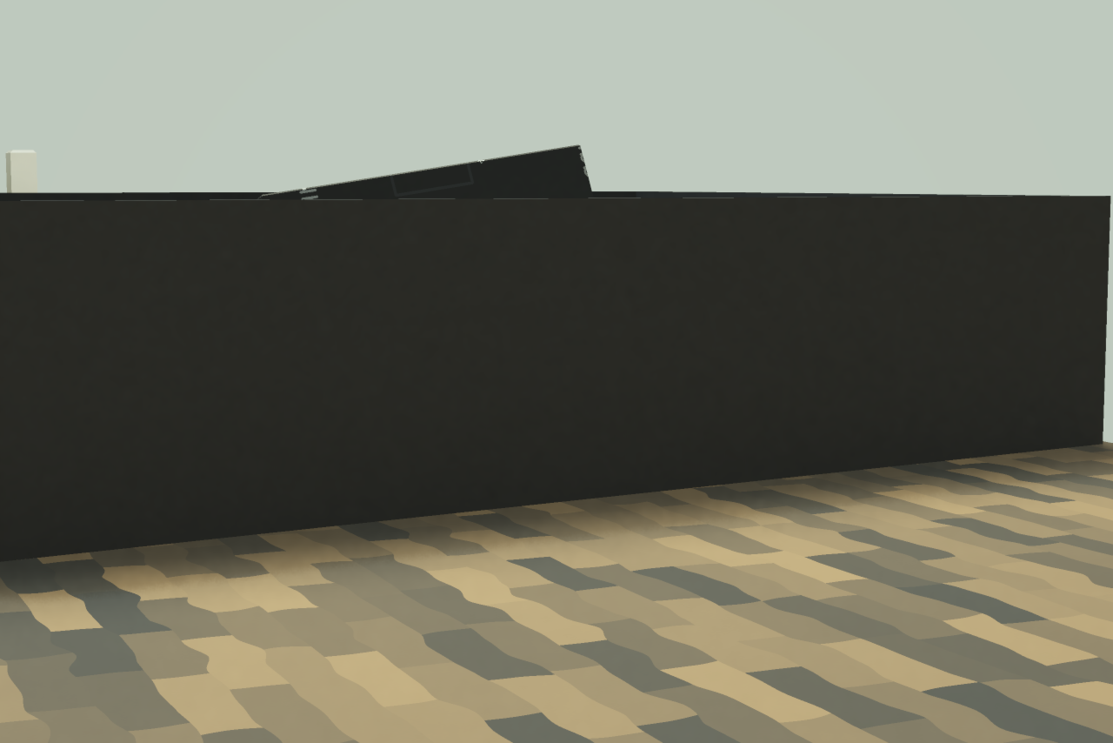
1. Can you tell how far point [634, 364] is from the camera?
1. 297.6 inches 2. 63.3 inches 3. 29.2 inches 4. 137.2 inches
3
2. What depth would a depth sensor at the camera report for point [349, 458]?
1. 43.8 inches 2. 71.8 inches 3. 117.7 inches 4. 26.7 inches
4
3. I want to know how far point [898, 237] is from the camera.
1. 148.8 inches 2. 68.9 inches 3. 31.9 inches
3
